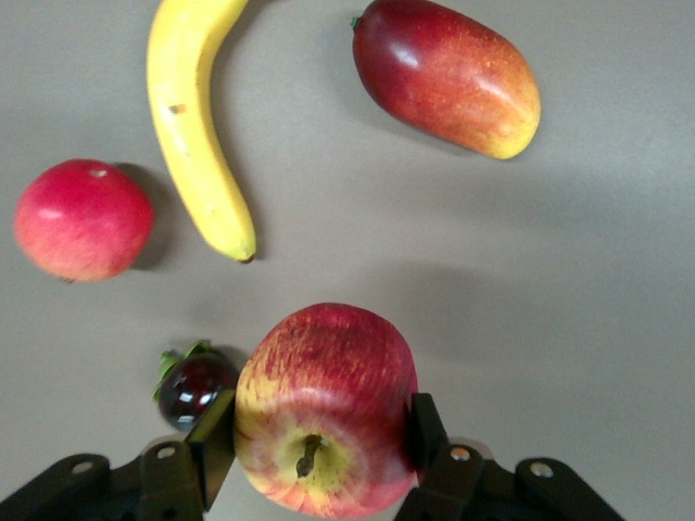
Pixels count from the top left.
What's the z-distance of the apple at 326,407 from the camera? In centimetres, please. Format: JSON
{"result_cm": 12.7}
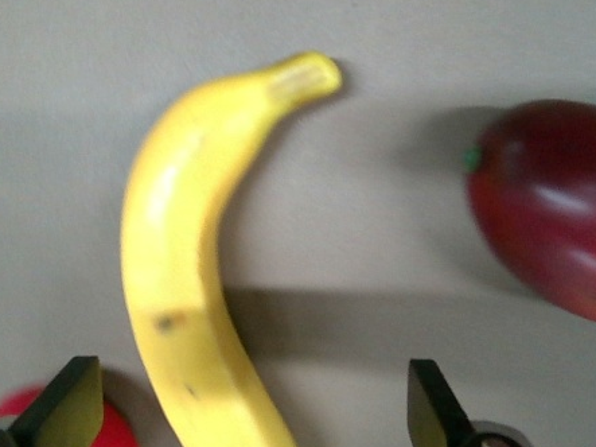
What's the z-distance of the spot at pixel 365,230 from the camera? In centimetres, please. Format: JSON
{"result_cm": 21.1}
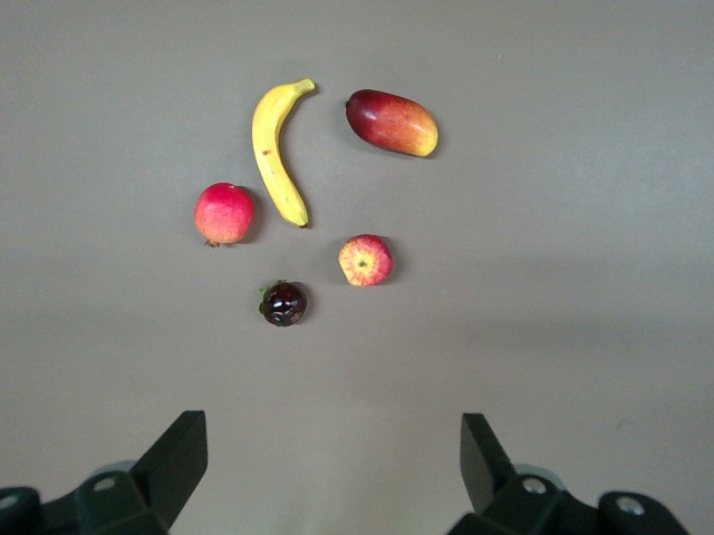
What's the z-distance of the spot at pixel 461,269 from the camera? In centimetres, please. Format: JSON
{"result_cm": 59.2}
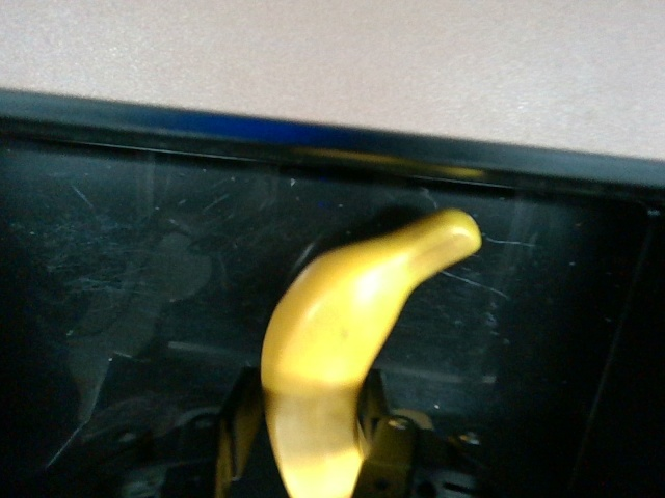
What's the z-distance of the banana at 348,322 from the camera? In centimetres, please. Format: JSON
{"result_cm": 12.5}
